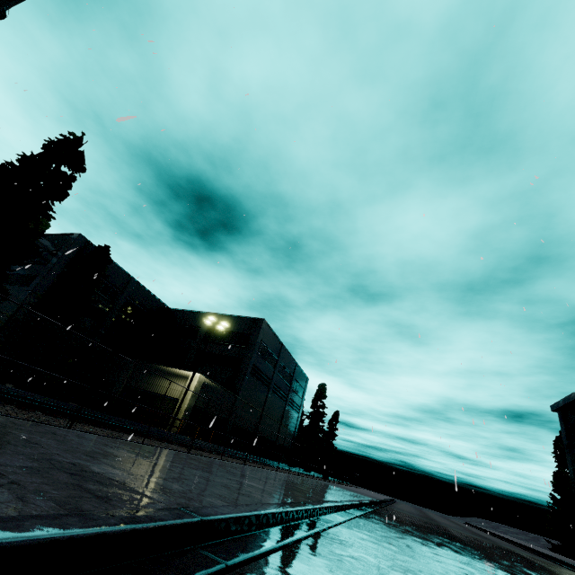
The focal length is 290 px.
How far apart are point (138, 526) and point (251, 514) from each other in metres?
2.11

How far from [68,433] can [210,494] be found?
381 cm

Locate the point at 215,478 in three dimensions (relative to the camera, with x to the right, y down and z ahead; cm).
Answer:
(-156, 413, 621)

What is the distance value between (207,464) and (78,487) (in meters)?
7.10

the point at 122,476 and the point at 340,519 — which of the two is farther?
the point at 340,519

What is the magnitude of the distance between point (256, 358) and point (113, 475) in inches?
1321

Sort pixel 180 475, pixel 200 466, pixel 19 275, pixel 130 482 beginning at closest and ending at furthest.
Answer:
pixel 130 482
pixel 180 475
pixel 200 466
pixel 19 275

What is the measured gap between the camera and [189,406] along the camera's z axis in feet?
82.2

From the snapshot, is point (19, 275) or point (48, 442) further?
point (19, 275)

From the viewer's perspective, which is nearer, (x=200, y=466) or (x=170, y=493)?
(x=170, y=493)

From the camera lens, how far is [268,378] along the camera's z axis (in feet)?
131

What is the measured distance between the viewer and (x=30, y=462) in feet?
9.98

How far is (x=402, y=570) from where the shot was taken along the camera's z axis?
4.71 meters

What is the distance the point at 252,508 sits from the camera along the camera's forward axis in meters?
4.12

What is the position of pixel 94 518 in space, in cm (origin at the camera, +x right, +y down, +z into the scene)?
(-137, 165, 205)

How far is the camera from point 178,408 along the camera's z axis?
914 inches

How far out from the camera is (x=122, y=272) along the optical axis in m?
36.2

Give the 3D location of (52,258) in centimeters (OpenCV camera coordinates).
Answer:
(-2489, -309, 3045)

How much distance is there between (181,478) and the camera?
4.91 meters

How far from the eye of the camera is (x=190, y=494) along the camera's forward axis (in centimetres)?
390

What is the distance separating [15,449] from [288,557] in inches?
139

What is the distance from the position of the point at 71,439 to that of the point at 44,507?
4.18 meters

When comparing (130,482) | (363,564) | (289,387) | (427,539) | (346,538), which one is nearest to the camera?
(130,482)
